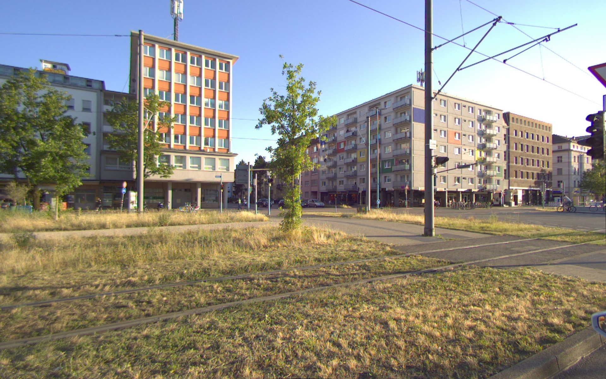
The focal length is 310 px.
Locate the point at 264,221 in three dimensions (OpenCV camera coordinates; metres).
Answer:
(-1.98, 1.38, 14.88)

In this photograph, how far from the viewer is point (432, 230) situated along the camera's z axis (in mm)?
12821

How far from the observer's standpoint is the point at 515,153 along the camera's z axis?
72.9 meters

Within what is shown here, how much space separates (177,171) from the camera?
43607 millimetres

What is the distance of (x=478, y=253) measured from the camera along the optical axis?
26.9 ft

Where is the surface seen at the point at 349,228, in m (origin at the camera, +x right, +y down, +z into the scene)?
(1.83, 1.47, 12.88)

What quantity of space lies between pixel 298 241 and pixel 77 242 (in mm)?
6479

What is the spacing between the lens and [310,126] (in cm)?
1116

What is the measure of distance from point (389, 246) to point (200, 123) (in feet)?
139

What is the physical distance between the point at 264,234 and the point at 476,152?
66.0m

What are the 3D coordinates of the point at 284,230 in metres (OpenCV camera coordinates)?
(-0.66, 1.20, 9.99)

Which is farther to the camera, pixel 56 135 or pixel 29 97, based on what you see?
pixel 29 97

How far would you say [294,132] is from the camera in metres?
10.5

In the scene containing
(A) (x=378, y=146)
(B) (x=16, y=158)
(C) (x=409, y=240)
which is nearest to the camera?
(C) (x=409, y=240)

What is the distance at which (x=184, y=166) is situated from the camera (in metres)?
44.0

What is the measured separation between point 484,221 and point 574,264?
359 inches

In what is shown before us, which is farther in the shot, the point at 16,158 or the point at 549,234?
the point at 16,158

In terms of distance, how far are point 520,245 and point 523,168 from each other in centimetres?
8027

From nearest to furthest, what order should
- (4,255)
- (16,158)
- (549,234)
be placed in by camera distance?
1. (4,255)
2. (549,234)
3. (16,158)

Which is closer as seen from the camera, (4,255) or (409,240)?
(4,255)

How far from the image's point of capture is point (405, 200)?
62488 millimetres

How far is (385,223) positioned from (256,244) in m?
7.88

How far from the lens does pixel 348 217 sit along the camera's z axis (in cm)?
1822
